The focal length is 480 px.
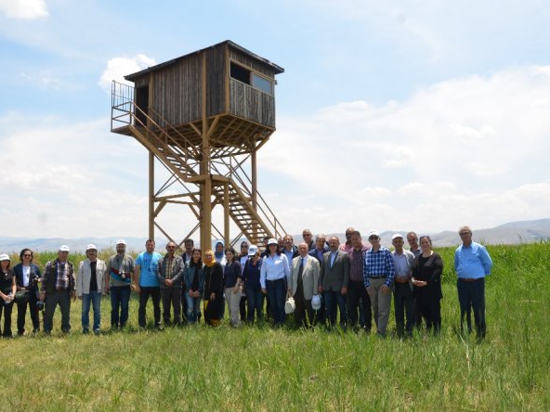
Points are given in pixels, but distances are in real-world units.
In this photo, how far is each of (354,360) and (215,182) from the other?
14209mm

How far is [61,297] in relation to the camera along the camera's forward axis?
1015cm

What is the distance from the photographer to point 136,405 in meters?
5.23

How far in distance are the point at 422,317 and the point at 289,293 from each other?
277 centimetres

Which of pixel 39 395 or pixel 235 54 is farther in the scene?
pixel 235 54

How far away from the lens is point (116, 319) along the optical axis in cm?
1051

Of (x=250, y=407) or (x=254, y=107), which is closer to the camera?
(x=250, y=407)

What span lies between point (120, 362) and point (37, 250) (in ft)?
64.9

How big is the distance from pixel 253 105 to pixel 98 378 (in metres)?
14.7

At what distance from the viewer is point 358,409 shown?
4.71m

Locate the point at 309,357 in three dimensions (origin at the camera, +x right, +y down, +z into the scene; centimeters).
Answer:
(47, 205, 649)

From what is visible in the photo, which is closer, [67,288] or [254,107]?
[67,288]

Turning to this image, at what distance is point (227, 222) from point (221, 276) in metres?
9.29

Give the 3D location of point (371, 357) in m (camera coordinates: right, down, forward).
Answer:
(1.24, 1.97, 6.23)

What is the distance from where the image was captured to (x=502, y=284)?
41.2 ft

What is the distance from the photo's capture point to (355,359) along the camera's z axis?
6171 mm

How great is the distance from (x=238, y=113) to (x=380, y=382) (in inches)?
572

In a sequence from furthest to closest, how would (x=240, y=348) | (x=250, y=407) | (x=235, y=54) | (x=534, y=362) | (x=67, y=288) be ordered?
(x=235, y=54) → (x=67, y=288) → (x=240, y=348) → (x=534, y=362) → (x=250, y=407)

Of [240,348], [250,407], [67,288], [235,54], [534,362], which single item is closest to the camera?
[250,407]

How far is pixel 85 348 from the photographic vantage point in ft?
26.9

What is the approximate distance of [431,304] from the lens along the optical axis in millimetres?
8296

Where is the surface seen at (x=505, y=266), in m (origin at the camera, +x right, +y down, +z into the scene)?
(7.54, 1.99, 15.78)

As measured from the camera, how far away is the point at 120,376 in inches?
249
